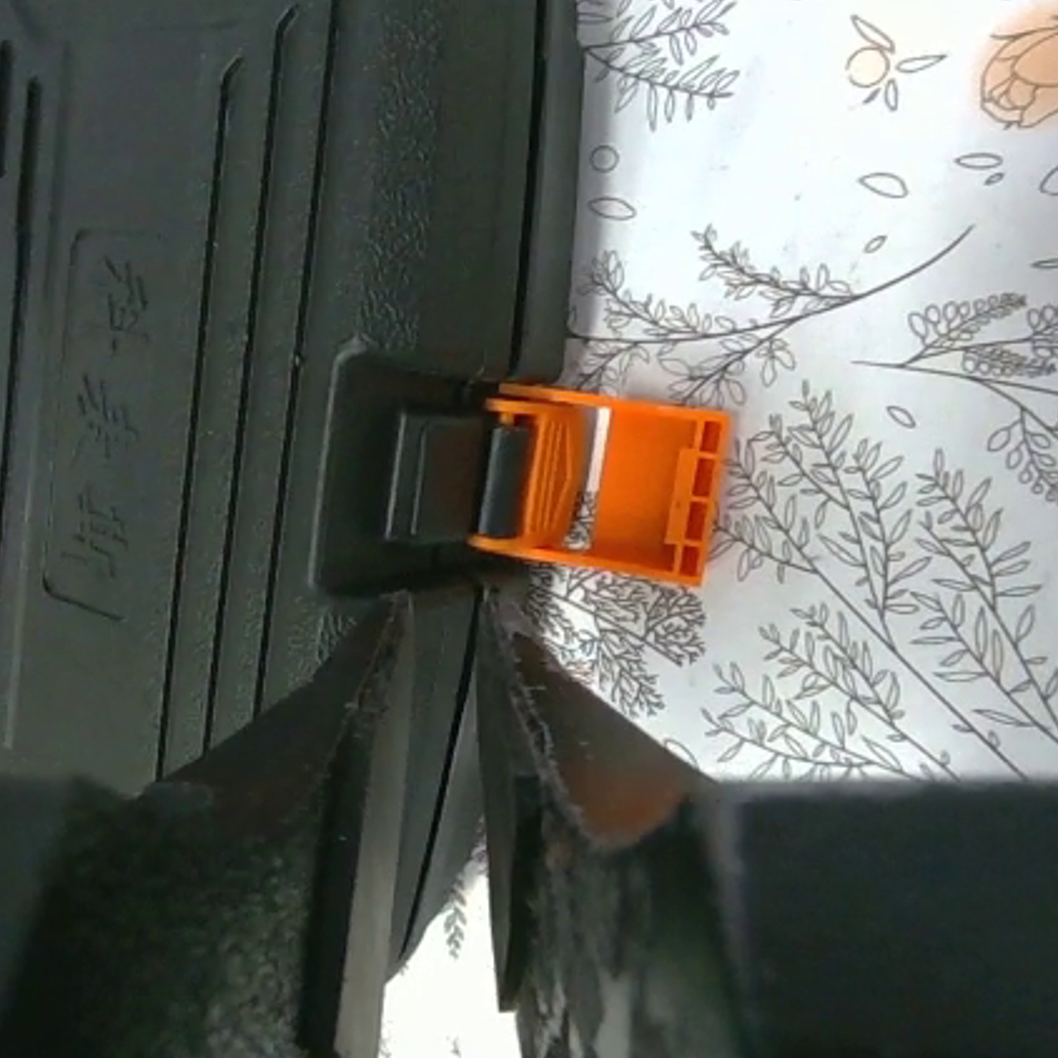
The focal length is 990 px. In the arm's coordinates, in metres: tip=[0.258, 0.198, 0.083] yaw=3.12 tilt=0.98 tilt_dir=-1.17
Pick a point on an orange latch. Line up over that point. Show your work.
Orange latch: at (665, 450)
Where the gripper would land: (607, 578)
Offset right in the image ≈ 0.009 m
Offset up in the image ≈ 0.026 m
Image right, in the arm's axes = (cos(yaw), sin(yaw)) = (cos(3.12), sin(3.12)) = (-1.000, 0.022)
Image up, in the arm's axes = (-sin(yaw), cos(yaw)) = (-0.022, -1.000)
Move = offset right × image right + offset up × image up = 0.009 × (-1.000, 0.022) + 0.026 × (-0.022, -1.000) = (-0.010, -0.026) m
Goal = tip + move = (0.258, 0.198) + (-0.010, -0.026) = (0.248, 0.172) m
Distance to move = √((-0.010)² + (-0.026)²) = 0.028 m
Lined up to begin with (within 0.02 m)? 0.028 ≥ 0.02, so no
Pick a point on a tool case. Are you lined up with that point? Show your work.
Tool case: at (269, 156)
Where the gripper would land: (607, 578)
Offset right in the image ≈ -0.043 m
Offset up in the image ≈ 0.079 m
Image right, in the arm's axes = (cos(yaw), sin(yaw)) = (cos(3.12), sin(3.12)) = (-1.000, 0.022)
Image up, in the arm's axes = (-sin(yaw), cos(yaw)) = (-0.022, -1.000)
Move = offset right × image right + offset up × image up = -0.043 × (-1.000, 0.022) + 0.079 × (-0.022, -1.000) = (0.041, -0.080) m
Goal = tip + move = (0.258, 0.198) + (0.041, -0.080) = (0.299, 0.118) m
Distance to move = √(0.041² + (-0.080)²) = 0.090 m
Lined up (within 0.02 m)? 0.090 ≥ 0.02, so no
